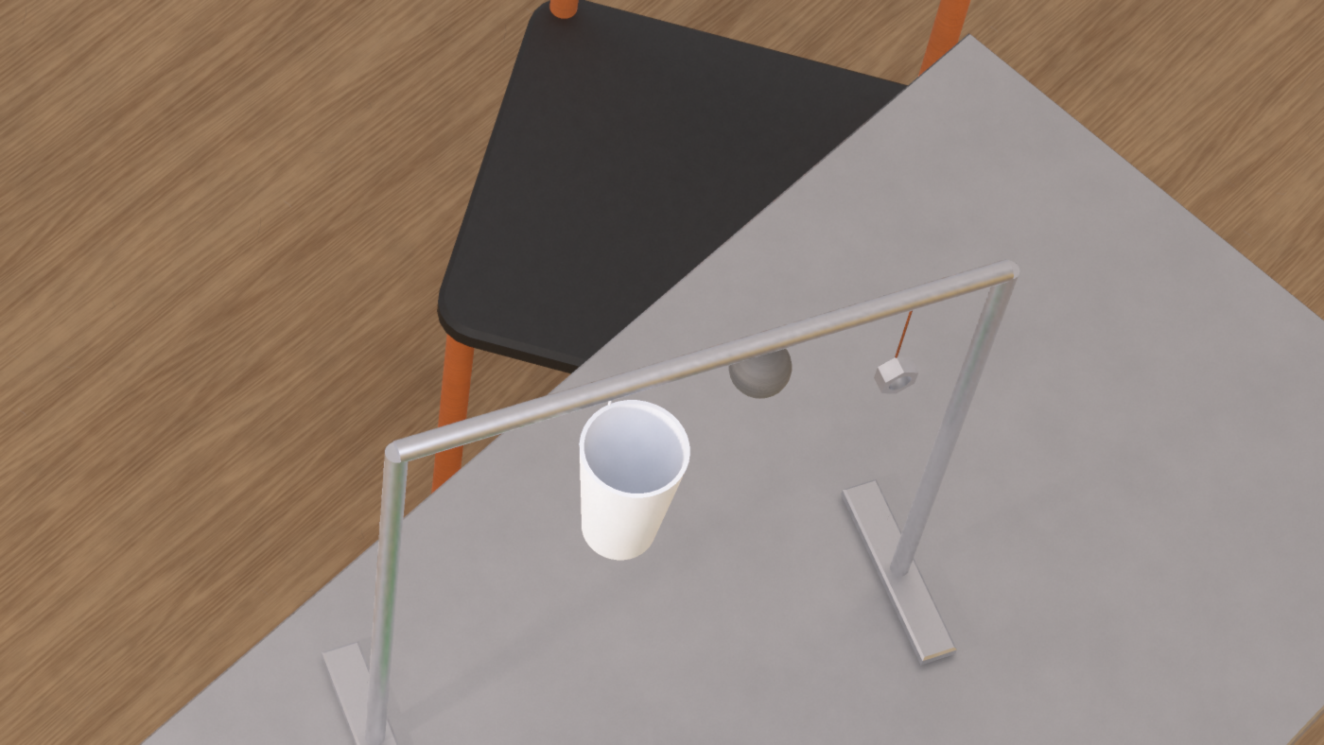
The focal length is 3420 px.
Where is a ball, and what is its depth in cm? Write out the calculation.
Position in the image: (762, 374)
Endpoints: (734, 385), (791, 368)
Apparent size = sqrt((791 - 734)^2 + (385 - 368)^2) = 59 px
Actual size ≈ 3.9 cm
Distance = focal length * actual size / apparent size = 3420 * 3.9 / 59 = 226.1 cm
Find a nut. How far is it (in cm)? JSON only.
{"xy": [896, 374], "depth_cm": 237.0}
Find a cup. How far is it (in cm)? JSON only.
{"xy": [630, 464], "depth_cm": 232.6}
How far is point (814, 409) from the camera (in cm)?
279.4
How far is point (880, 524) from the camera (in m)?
2.734
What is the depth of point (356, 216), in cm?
387.8
